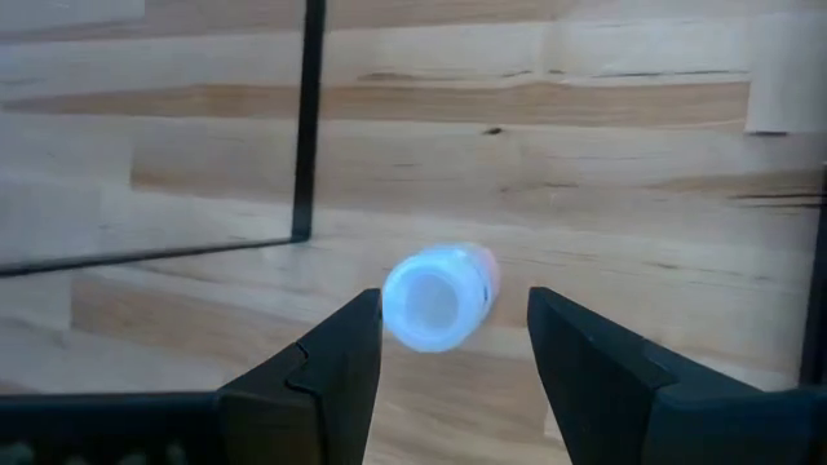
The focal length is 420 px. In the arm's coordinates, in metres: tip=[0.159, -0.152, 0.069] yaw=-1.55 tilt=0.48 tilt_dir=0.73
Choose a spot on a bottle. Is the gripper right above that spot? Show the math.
Bottle: pixel (437, 297)
Where the gripper would land: (479, 292)
Offset right in the image ≈ -0.013 m
Offset up in the image ≈ -0.002 m
Image right, in the arm's axes = (cos(yaw), sin(yaw)) = (cos(-1.55), sin(-1.55)) = (0.021, -1.000)
Image up, in the arm's axes = (-sin(yaw), cos(yaw)) = (1.000, 0.021)
Move = offset right · image right + offset up · image up = -0.013 · (0.021, -1.000) + (-0.002) · (1.000, 0.021) = (-0.002, 0.013) m
Target = tip + move = (0.159, -0.152) + (-0.002, 0.013) = (0.157, -0.139) m
Distance to move = √((-0.002)² + 0.013²) = 0.013 m
Lined up (within 0.02 m)? 0.013 < 0.02, so yes
